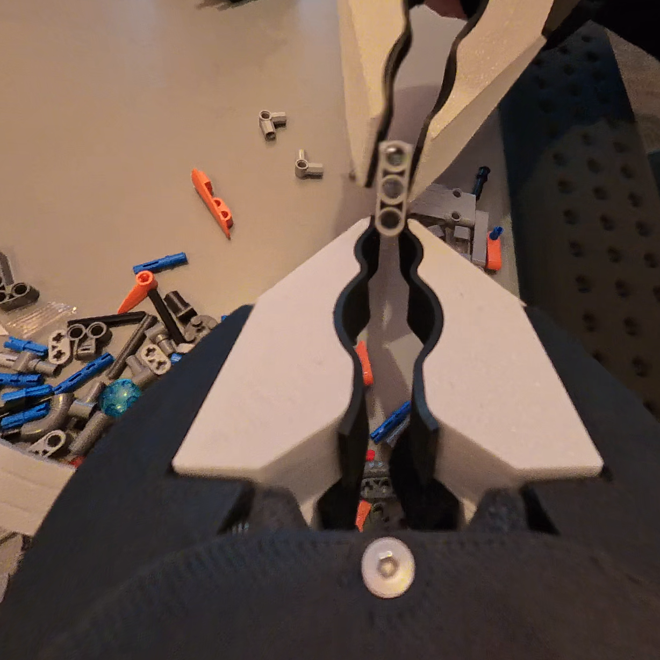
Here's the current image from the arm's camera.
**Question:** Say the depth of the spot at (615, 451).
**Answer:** It's about 2.5 in away.

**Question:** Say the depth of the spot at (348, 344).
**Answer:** It's about 3.5 in away.

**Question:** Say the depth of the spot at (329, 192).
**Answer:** It's about 9.7 in away.

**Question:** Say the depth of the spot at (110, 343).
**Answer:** It's about 8.5 in away.

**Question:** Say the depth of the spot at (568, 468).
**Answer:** It's about 2.5 in away.

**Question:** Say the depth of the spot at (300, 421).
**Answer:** It's about 2.9 in away.

